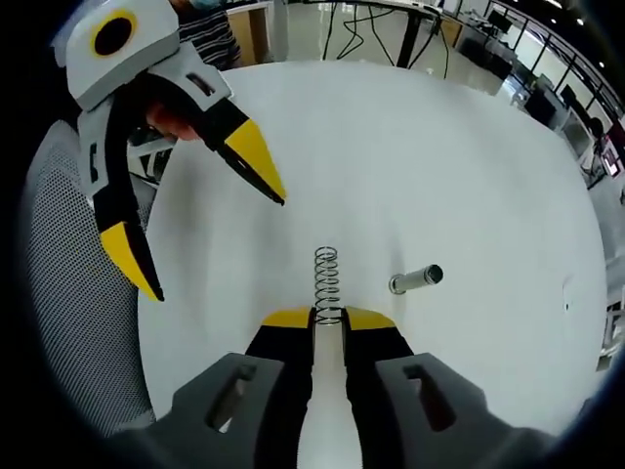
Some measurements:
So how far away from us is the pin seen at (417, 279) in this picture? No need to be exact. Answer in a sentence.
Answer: It's roughly 11 cm from the lens.
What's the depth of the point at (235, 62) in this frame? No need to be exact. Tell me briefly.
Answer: 57 cm or so.
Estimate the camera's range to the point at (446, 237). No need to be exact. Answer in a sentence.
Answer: Its depth is about 18 cm.
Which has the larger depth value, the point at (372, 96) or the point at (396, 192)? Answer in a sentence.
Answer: The point at (372, 96) is the farther one.
